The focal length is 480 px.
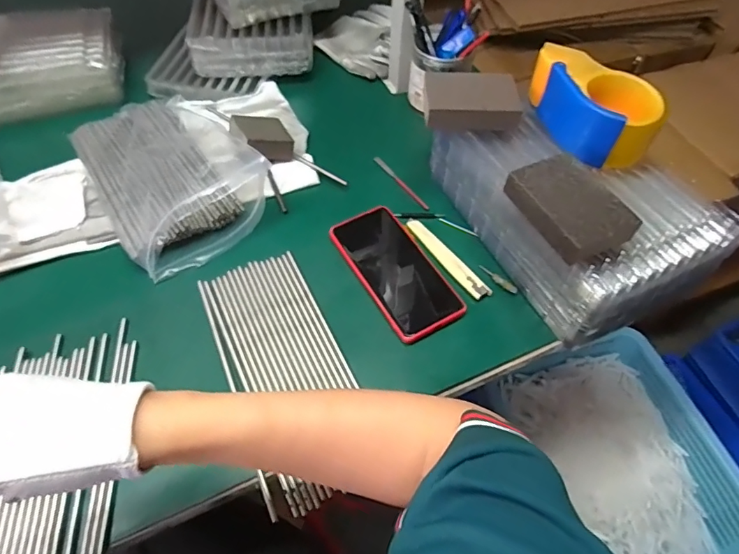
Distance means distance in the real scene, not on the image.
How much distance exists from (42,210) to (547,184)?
546mm

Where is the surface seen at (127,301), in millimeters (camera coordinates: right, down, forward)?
(-253, 26, 507)

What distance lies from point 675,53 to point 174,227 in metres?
1.050

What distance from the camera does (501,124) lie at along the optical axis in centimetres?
50.6

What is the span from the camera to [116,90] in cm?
66.8

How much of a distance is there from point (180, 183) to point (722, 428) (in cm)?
124.9

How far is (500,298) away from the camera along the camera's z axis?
0.511 metres

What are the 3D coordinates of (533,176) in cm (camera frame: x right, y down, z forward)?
(14.8, -9.1, 43.8)

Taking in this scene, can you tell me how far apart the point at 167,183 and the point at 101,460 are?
399 millimetres

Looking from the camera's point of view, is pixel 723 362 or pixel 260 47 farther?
pixel 723 362

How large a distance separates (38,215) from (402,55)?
1.602 feet

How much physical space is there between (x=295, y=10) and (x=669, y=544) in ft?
2.969

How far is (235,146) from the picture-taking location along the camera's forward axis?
552mm

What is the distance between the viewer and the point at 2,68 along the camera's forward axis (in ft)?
1.982

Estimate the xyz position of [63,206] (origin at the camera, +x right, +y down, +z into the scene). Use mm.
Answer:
(-352, -81, 558)

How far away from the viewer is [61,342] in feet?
1.560

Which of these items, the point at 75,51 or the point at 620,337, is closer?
the point at 75,51

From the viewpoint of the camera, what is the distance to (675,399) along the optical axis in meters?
0.735

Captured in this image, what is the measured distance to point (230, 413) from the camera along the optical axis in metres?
0.273

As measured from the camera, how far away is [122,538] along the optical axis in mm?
384

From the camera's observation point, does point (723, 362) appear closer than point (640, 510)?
No

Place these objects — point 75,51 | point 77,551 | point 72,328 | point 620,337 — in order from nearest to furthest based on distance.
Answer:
point 77,551 < point 72,328 < point 75,51 < point 620,337

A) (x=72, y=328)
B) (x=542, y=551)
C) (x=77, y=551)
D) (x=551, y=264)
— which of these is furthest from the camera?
(x=72, y=328)
